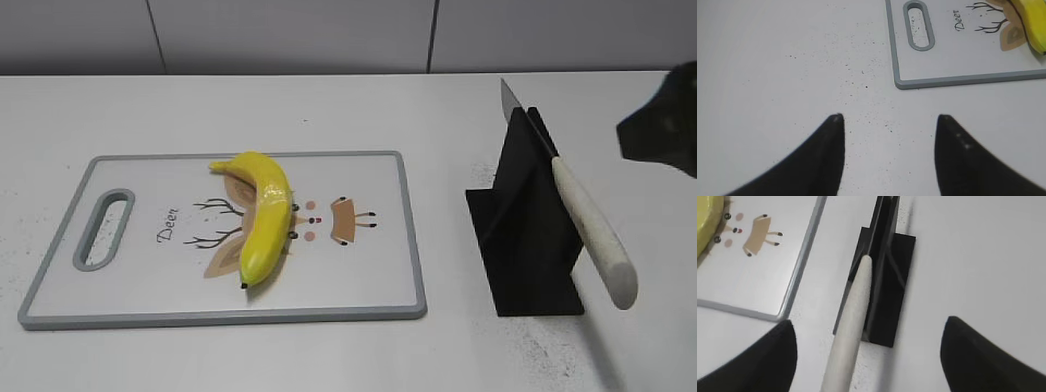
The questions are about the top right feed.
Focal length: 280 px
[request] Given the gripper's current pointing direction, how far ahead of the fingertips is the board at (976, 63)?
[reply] 26.7 centimeters
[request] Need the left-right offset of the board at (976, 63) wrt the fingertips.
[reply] right: 12.3 centimeters
